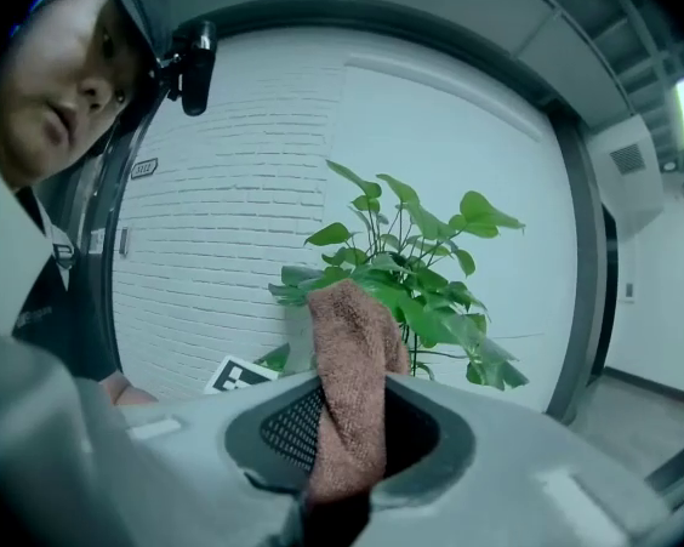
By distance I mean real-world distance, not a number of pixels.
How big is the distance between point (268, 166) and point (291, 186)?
16.0 centimetres

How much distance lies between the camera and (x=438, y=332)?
0.680 ft

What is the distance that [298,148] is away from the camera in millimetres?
776

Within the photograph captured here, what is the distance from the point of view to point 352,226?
78.9 cm

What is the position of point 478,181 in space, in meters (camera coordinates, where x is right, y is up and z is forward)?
(0.776, 0.541, 0.831)

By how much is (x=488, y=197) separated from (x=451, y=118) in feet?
1.829

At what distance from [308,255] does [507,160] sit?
1.438 metres

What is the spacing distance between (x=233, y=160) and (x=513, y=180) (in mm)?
1672

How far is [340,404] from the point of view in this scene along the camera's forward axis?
7.5cm

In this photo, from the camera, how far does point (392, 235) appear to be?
1.790ft

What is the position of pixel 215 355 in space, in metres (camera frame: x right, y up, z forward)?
(-0.618, -0.392, 0.748)

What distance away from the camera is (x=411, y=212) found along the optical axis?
45.9cm

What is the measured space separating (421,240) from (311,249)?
45.9cm

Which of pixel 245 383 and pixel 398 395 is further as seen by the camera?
pixel 245 383

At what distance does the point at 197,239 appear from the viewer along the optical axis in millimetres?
748

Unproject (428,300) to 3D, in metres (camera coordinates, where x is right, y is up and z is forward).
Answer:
(0.132, -0.041, 0.260)

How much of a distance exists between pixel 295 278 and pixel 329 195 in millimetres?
427

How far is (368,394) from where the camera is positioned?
7.7 centimetres

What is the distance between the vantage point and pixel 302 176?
0.778m

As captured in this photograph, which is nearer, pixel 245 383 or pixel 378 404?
pixel 378 404

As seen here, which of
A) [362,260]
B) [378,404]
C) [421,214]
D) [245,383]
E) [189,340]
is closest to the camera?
[378,404]

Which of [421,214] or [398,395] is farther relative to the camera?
[421,214]

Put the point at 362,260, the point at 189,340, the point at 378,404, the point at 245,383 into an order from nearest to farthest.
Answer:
the point at 378,404
the point at 245,383
the point at 362,260
the point at 189,340
